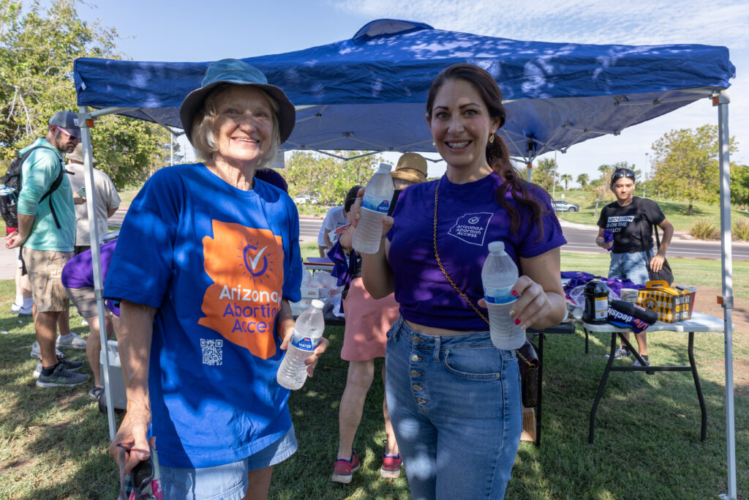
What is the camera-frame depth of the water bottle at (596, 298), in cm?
345.1
